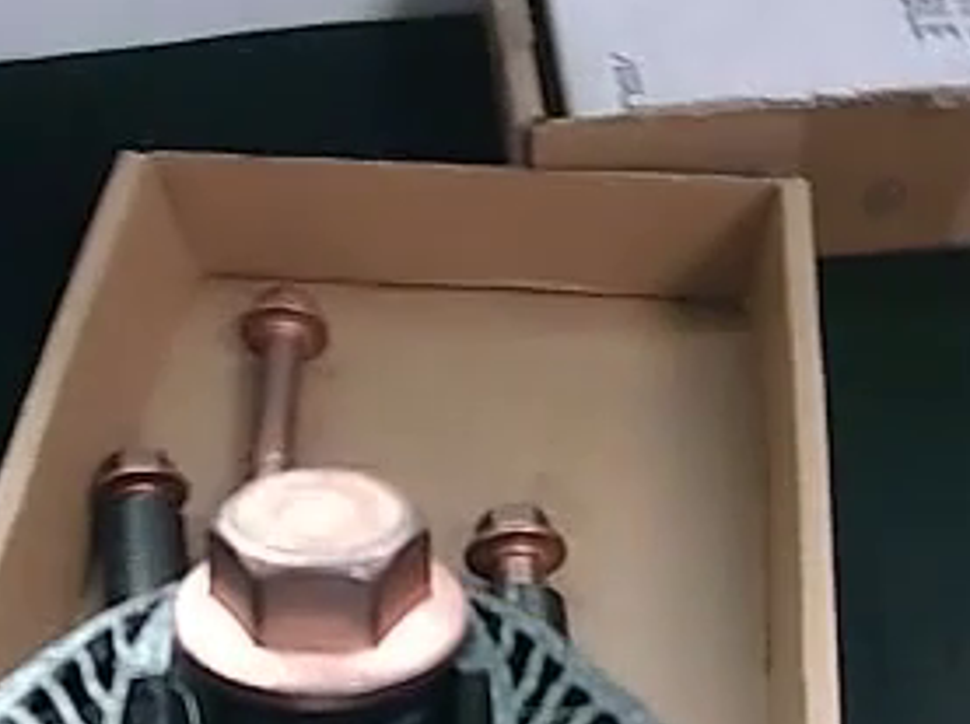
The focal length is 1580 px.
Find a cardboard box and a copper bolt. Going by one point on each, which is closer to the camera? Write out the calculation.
Cardboard box: at (919, 169), depth ≈ 35.3 cm
Copper bolt: at (513, 547), depth ≈ 31.1 cm
Compare the depths: 31.1 < 35.3
Closer to the camera: copper bolt
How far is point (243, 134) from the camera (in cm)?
43.9
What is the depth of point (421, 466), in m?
0.35
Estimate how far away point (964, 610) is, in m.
0.32
